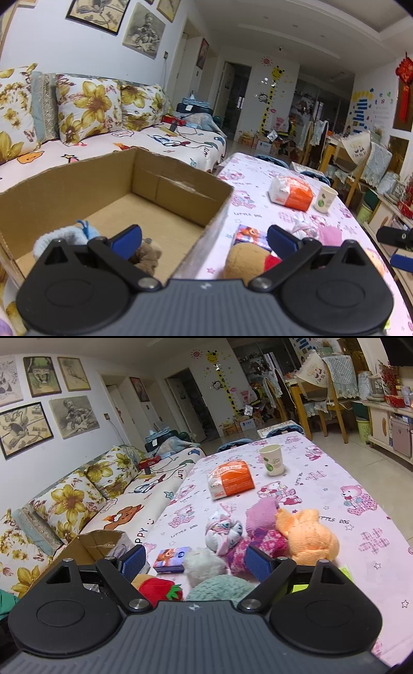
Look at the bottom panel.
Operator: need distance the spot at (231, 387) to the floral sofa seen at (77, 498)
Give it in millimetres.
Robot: ~3586 millimeters
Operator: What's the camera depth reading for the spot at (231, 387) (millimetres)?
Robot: ~3377 millimeters
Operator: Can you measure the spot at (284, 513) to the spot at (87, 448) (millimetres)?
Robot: ~1797 millimeters
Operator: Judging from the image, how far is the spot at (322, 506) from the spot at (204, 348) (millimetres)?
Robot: ~4140 millimeters
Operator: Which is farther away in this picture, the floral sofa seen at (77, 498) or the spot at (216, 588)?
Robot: The floral sofa seen at (77, 498)
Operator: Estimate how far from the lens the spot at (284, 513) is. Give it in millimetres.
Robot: ~252 millimeters
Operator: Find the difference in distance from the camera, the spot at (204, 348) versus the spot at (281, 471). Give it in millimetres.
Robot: ~2538 millimeters
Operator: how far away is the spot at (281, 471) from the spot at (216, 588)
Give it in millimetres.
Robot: ~394 millimeters
